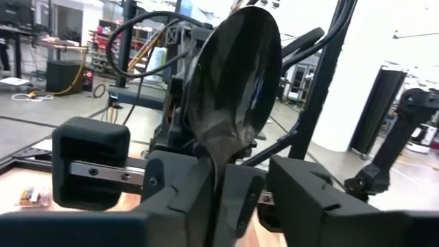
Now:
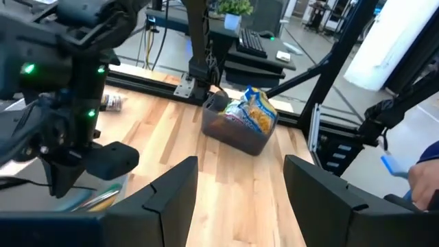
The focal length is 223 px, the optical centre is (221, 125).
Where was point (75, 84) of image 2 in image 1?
moved
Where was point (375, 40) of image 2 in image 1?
[333, 106]
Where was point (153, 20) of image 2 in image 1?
[116, 96]
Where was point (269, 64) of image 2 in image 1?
hidden
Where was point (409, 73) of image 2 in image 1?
[368, 134]
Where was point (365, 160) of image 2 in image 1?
hidden
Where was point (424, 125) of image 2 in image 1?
[395, 182]
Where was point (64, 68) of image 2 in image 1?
moved
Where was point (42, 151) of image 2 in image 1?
moved
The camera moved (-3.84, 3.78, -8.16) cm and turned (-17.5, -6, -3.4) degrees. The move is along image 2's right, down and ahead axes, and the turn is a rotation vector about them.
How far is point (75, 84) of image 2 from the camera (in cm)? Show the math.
Match in image 1: it moved, so can't triangulate
Estimated depth ~ 26.1 cm
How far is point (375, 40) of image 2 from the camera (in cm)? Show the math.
Match in image 1: (333, 106)
Lens distortion: small
Without the rotation = (333, 106) rotated by (17.5, 6, 3.4) degrees = (377, 38)
Parallax in x = 377 - 375 = 2 px, too small to triangulate
Estimated depth ~ 357.3 cm
